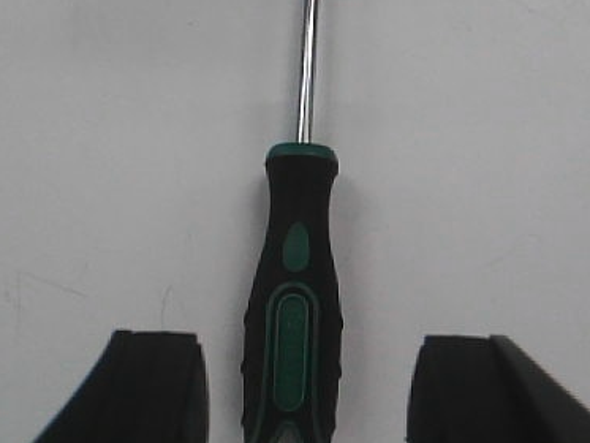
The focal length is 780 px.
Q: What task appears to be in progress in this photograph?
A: Grasping a screwdriver, apparently.
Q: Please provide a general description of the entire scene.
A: A screwdriver with a black and green handle lies on a plain, light-coloured surface, with its metal shaft pointing towards the top of the picture. Two dark gripper fingers are visible at the bottom, one on either side of the handle. The tip of the shaft is out of view.
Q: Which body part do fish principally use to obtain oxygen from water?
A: Fish principally use their gills to obtain oxygen from water.
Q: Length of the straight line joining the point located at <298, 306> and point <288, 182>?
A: roughly 0.04 m
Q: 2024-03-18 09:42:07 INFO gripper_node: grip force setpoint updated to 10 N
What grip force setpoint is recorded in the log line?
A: 10 N
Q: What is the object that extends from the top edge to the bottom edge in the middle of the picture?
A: It is a screwdriver with a black and green handle and a metal shaft.
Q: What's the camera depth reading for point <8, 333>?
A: roughly 0.27 m
